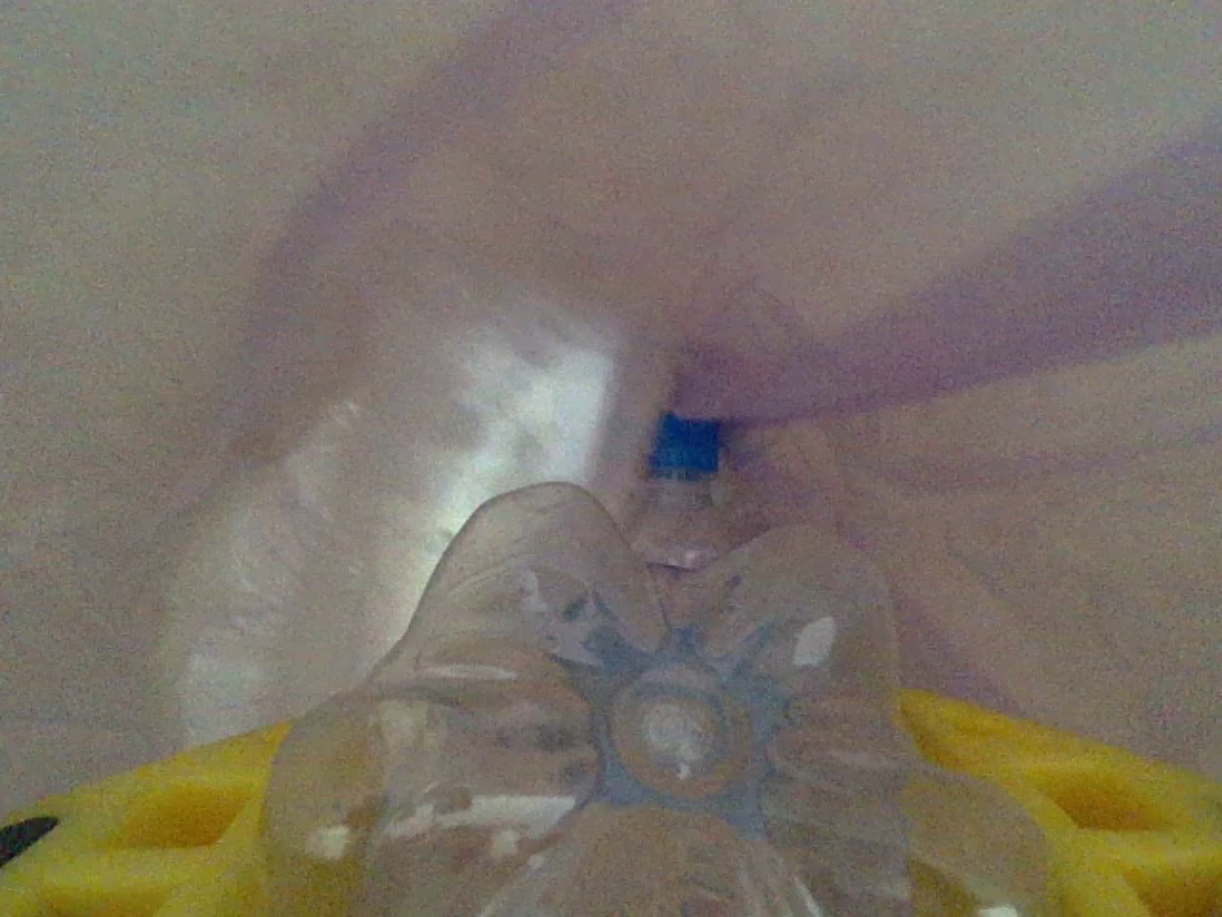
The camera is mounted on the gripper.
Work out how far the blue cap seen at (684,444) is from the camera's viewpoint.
23 cm
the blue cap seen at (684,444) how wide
2 cm
